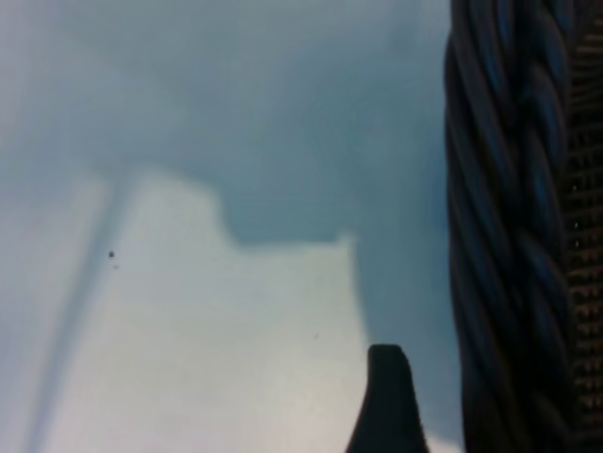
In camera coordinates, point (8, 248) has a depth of 162 mm.
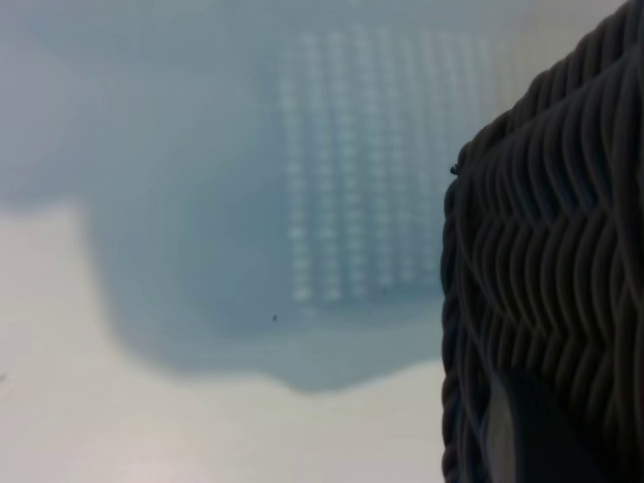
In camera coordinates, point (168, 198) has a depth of 181 mm.
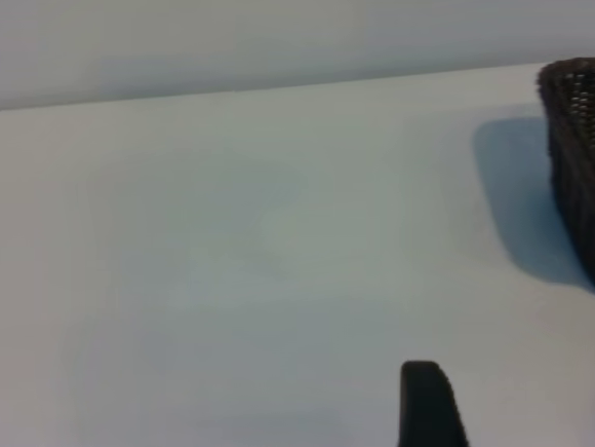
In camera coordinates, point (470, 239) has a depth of 358 mm.
